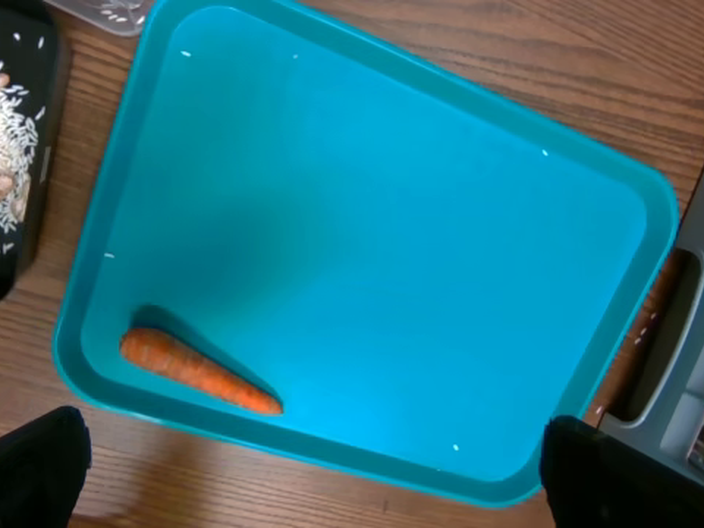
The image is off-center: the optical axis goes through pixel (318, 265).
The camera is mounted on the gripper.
1. With the camera at the origin and axes x right, y down, z forward, what are the coordinates of the carrot in meters?
(-0.110, 0.058, 0.323)
